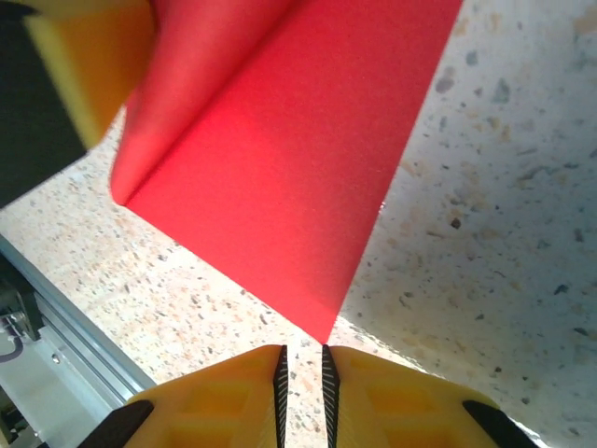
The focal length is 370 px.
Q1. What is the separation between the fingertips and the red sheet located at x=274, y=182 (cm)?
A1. ~4.8 centimetres.

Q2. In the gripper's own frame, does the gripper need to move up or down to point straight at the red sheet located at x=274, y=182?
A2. Up.

